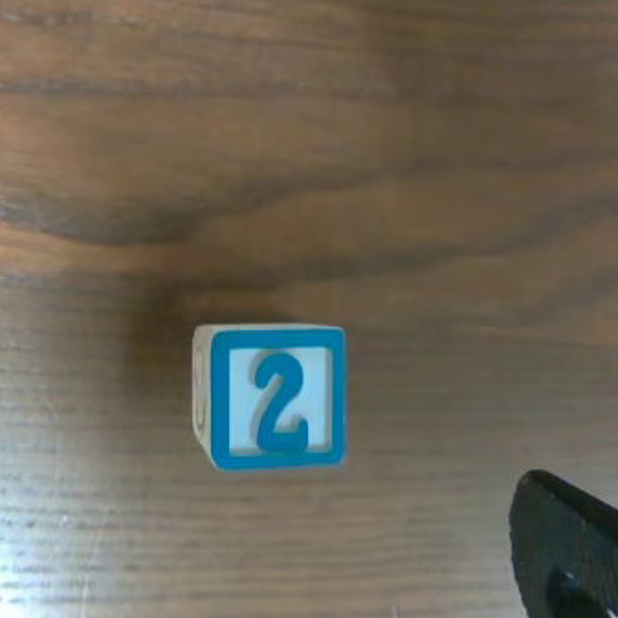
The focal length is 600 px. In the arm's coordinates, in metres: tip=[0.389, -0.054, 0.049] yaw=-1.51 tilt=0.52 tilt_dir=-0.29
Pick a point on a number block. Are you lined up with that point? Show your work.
Number block: pixel (266, 367)
Where the gripper would land: (190, 451)
Error right in the picture: about 0.012 m
Error up in the picture: about 0.023 m
Picture right, in the arm's axes = (cos(yaw), sin(yaw)) = (cos(-1.51), sin(-1.51)) = (0.061, -0.998)
Picture up, in the arm's axes = (-sin(yaw), cos(yaw)) = (0.998, 0.061)
Move = error right * picture right + error up * picture up = 0.012 * (0.061, -0.998) + 0.023 * (0.998, 0.061) = (0.024, -0.011) m
Goal = tip + move = (0.389, -0.054) + (0.024, -0.011) = (0.413, -0.065) m
Length of the move = sqrt(0.024^2 + (-0.011)^2) = 0.026 m
Lined up (within 0.02 m)? 0.026 >= 0.02, so no
